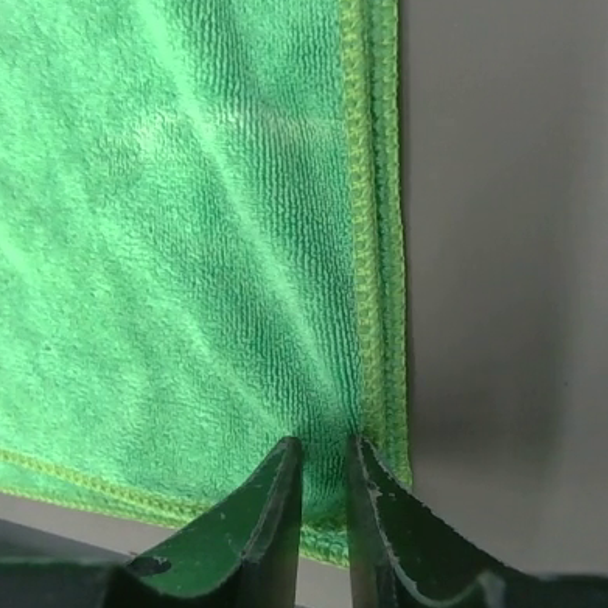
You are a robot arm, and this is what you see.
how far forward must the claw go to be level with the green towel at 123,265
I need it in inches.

Still 1.8 in.

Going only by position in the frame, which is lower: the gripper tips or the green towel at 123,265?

The gripper tips are lower in the frame.

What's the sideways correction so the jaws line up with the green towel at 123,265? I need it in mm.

Maybe 53 mm left.

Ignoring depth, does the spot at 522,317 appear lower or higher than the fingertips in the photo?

The spot at 522,317 is higher in the photo.

